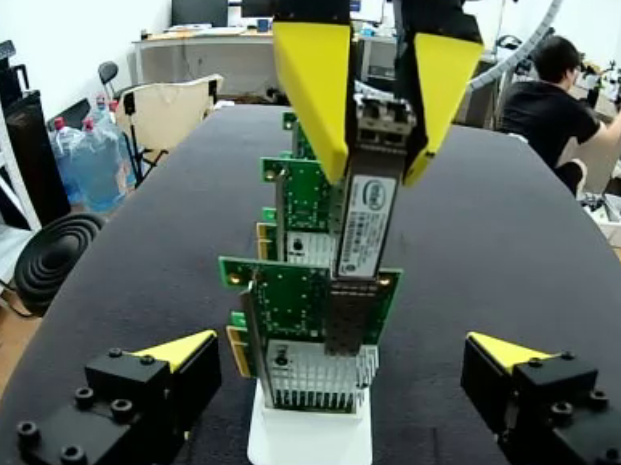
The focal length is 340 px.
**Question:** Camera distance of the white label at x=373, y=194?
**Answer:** Approximately 92 millimetres

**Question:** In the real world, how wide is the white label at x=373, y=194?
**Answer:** Approximately 12 millimetres

